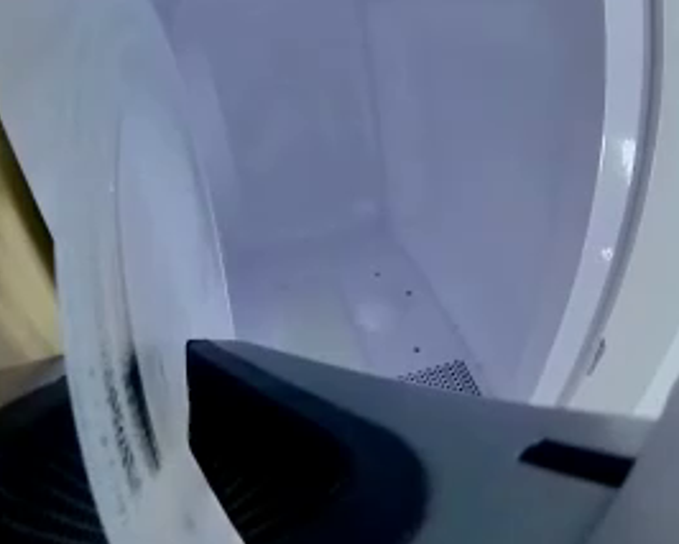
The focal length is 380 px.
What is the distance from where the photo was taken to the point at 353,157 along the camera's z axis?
0.402 m

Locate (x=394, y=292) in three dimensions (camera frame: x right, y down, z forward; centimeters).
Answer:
(4.8, 1.8, 36.8)

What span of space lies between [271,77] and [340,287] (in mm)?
206

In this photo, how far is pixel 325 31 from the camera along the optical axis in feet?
1.066

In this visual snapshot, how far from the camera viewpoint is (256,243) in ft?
1.372

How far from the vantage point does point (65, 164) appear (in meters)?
0.101

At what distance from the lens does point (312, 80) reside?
1.144 ft

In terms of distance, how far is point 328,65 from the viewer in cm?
34.4

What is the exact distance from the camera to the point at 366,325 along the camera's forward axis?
0.343 metres

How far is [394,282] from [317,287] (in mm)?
68

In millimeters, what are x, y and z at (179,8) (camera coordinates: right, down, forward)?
(-123, -230, 266)

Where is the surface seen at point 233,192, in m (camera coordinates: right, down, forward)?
(-0.106, -0.080, 0.391)

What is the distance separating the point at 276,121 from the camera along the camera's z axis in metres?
0.363

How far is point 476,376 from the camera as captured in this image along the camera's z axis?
0.997 ft
